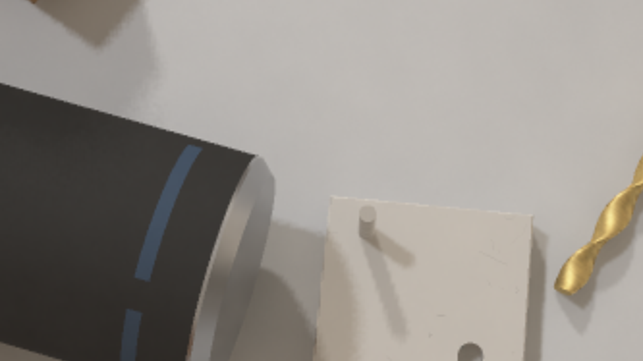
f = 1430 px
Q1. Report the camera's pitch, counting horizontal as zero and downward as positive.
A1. 74 deg

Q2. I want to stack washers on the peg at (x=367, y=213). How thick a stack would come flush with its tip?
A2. 2 cm

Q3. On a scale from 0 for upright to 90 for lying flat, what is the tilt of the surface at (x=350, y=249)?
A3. 90 deg

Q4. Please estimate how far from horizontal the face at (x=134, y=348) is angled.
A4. 56 deg

